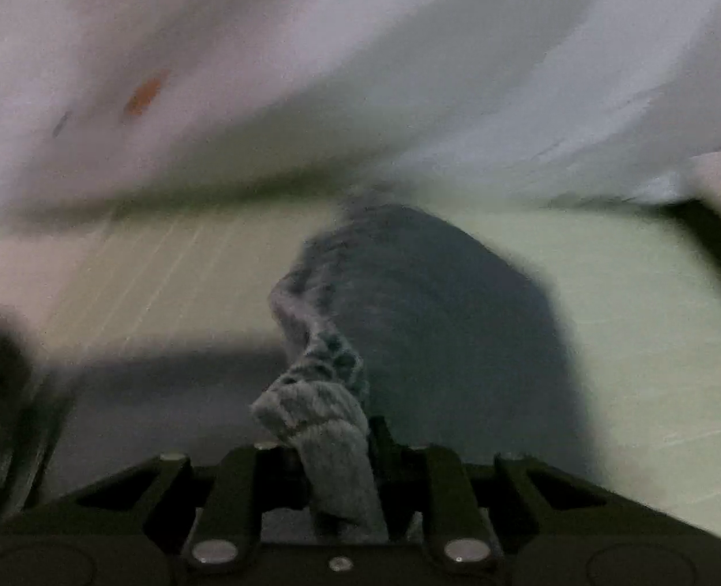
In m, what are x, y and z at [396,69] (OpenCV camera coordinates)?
(0.033, -0.196, 0.339)

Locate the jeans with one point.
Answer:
(428, 314)

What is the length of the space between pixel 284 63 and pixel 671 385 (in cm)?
40.2

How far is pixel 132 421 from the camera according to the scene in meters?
0.222

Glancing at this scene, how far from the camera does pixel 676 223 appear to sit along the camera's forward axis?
0.417 m

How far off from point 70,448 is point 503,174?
1.452 ft

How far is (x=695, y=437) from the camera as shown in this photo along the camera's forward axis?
0.204m

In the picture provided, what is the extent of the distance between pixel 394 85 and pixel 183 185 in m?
0.244

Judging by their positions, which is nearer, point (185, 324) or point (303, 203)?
point (185, 324)

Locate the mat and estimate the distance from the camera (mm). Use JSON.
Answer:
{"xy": [653, 325], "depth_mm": 289}

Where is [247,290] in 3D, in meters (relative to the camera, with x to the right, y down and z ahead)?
(-0.090, -0.003, 0.336)

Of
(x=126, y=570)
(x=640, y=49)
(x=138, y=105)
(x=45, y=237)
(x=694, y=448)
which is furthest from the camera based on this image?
(x=45, y=237)

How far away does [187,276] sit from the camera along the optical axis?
1.163 feet

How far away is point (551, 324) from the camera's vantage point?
29.3 cm

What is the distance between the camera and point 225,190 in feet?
1.460

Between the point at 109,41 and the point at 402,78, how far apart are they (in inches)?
12.02

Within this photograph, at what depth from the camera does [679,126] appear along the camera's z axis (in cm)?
34.8

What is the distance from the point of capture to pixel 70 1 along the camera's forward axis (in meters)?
0.304

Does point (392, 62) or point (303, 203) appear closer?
point (392, 62)
